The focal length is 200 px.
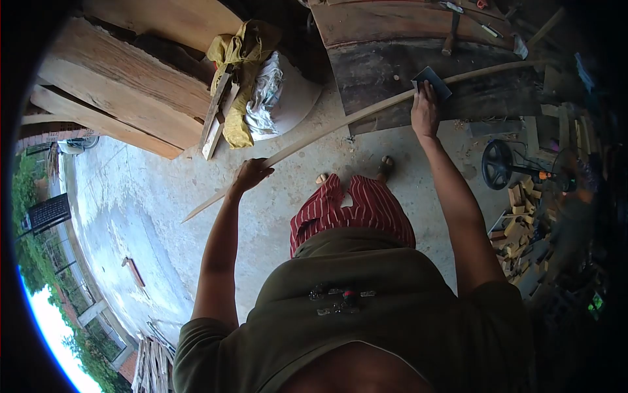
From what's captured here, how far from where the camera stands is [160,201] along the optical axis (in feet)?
4.769

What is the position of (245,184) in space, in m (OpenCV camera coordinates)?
(-0.184, -0.035, 0.473)

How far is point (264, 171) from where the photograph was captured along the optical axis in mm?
529

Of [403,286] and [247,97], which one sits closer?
[403,286]

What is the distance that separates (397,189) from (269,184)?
844 mm

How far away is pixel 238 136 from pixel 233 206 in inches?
23.14

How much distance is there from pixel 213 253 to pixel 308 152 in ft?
3.318

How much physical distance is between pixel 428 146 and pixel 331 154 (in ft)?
2.934

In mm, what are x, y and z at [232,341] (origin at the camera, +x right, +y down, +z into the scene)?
(-90, 147, 154)

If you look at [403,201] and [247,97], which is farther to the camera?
[403,201]

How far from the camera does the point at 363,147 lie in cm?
121.5

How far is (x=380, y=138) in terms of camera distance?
1.180 m

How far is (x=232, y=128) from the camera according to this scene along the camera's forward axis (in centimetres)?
83.4

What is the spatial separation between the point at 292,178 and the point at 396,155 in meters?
0.693

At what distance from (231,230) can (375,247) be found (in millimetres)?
303

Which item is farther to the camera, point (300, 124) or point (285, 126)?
point (300, 124)

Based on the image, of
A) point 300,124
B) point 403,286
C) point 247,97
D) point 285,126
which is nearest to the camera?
point 403,286

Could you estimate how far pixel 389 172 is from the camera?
120.9 cm

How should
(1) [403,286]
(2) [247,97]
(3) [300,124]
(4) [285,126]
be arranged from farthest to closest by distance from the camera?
(3) [300,124] → (4) [285,126] → (2) [247,97] → (1) [403,286]

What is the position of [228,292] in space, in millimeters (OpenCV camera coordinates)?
(-161, 165, 301)

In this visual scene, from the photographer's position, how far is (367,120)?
0.498 m

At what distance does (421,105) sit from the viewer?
393 mm

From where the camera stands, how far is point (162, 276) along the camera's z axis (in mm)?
1654
